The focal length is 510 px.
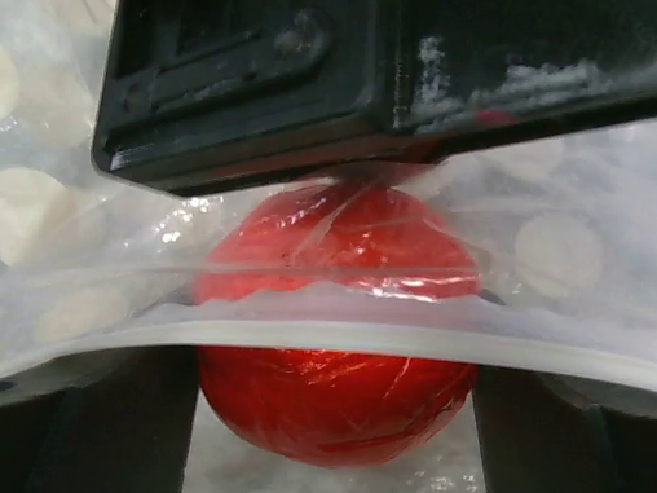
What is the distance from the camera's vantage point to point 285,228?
0.109 m

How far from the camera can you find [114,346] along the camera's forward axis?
3.90 inches

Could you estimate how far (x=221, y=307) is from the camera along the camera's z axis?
0.106 metres

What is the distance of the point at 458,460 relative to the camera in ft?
0.544

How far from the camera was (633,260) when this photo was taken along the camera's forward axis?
17.2cm

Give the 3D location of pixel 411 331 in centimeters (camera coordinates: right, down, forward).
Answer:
(1.6, 1.7, 9.9)

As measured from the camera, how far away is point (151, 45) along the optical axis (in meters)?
0.074

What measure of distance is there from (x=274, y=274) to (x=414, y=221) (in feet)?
0.105

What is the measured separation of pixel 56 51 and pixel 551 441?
0.684 ft

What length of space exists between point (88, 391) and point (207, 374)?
0.126ft

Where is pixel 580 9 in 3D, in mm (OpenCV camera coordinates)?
(24, -22, 46)

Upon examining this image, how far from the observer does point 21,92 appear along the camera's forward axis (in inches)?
7.56

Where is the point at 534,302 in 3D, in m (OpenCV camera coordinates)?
(0.071, 0.019, 0.172)

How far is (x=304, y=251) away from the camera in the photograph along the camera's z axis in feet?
0.345

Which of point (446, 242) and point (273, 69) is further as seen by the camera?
point (446, 242)

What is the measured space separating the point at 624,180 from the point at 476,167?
0.053 m

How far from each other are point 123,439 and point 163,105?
0.166ft

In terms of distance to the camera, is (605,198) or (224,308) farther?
(605,198)

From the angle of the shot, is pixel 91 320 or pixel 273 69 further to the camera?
pixel 91 320

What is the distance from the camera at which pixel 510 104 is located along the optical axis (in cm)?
4.9

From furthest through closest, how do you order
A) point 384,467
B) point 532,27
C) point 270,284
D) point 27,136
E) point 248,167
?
point 27,136 > point 384,467 > point 270,284 > point 248,167 > point 532,27

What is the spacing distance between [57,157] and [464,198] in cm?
14.8

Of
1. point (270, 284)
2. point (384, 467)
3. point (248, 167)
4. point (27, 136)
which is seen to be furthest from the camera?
point (27, 136)
